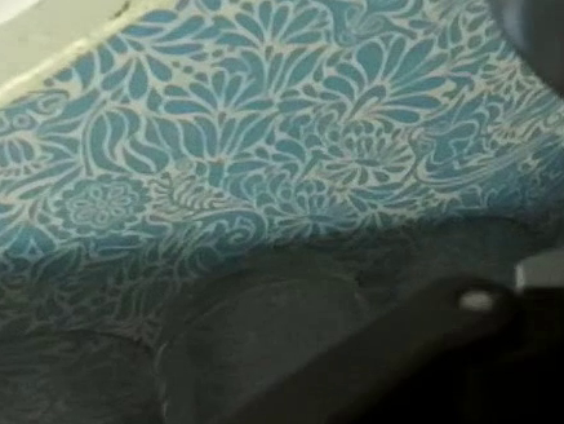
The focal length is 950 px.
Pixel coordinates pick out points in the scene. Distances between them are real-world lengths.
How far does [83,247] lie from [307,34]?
8.6 cm

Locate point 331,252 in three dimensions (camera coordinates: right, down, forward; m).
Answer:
(0.016, 0.013, 0.312)

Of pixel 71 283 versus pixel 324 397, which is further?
pixel 71 283

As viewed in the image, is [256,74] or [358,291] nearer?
[256,74]

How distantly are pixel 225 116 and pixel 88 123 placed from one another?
0.111 feet

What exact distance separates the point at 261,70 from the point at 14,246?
7.9 cm

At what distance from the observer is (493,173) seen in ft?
1.026

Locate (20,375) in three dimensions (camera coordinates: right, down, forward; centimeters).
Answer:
(-7.4, 4.7, 30.0)

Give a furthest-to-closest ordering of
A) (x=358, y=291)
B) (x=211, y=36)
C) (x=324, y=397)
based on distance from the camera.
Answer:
(x=358, y=291) > (x=211, y=36) > (x=324, y=397)

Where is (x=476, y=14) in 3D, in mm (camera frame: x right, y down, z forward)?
(53, -54, 255)

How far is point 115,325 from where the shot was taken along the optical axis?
11.93 inches

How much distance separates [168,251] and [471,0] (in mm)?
113

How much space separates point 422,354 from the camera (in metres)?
0.109

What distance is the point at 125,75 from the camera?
0.761ft

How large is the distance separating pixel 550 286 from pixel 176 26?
12.6cm

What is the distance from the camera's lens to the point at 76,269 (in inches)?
10.95

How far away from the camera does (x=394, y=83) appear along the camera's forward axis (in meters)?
0.264

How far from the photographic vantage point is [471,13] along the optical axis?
0.254 m

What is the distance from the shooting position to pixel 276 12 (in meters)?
0.232

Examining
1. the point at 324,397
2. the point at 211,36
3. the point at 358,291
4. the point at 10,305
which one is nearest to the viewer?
the point at 324,397

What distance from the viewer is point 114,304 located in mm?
295

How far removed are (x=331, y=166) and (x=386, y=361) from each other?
175mm

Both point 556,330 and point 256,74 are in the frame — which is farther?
point 256,74
